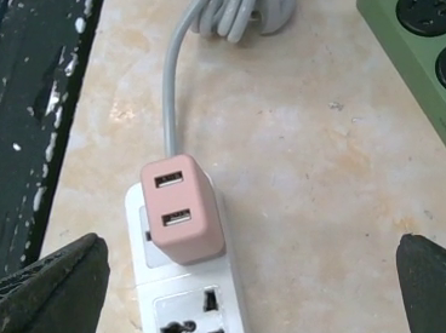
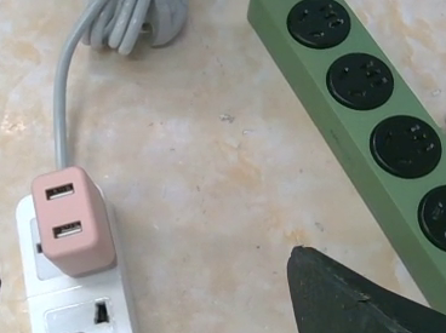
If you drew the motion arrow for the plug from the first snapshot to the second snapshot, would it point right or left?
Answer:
Left
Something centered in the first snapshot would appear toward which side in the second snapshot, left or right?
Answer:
Left
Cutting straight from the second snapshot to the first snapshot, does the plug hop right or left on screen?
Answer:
Right
